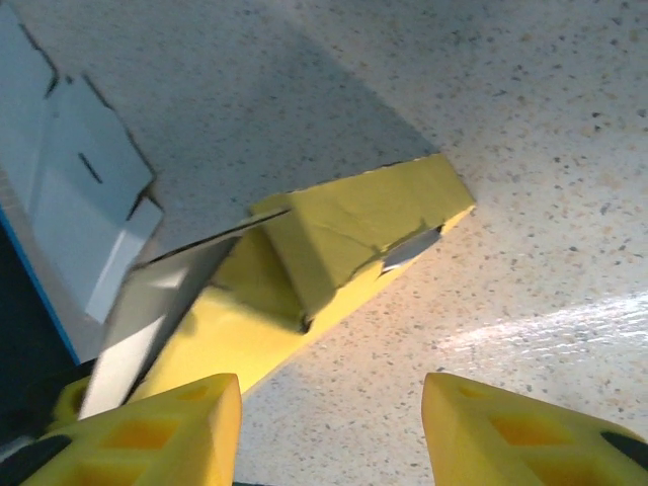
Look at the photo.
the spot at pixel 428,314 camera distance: 22.8 centimeters
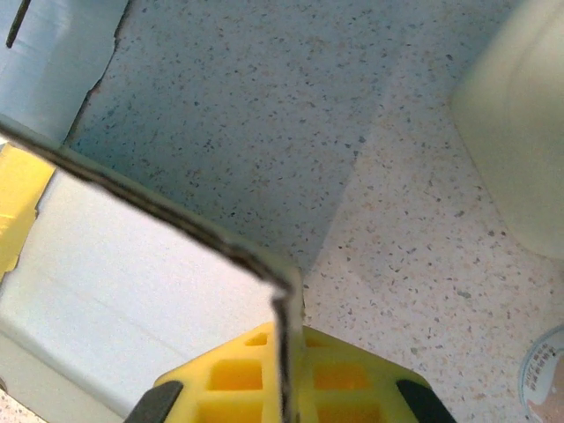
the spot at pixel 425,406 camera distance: 5.5 centimeters
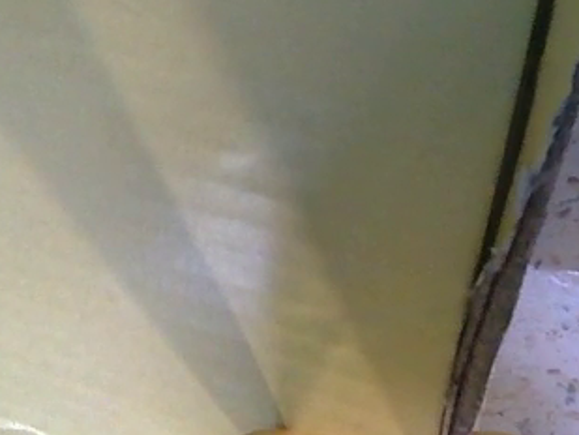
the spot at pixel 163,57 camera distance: 9.3 centimeters
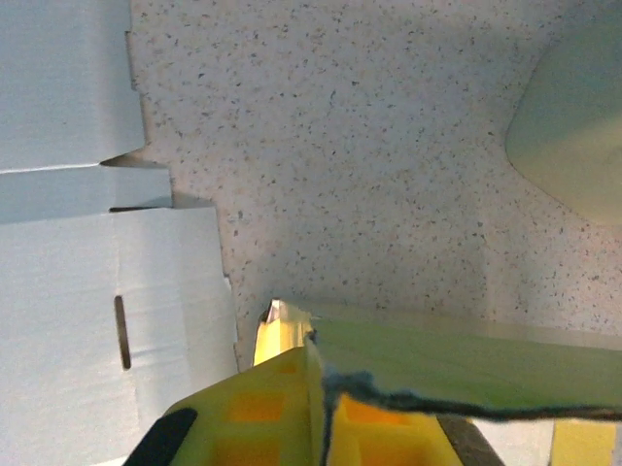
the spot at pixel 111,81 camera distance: 22.0 centimeters
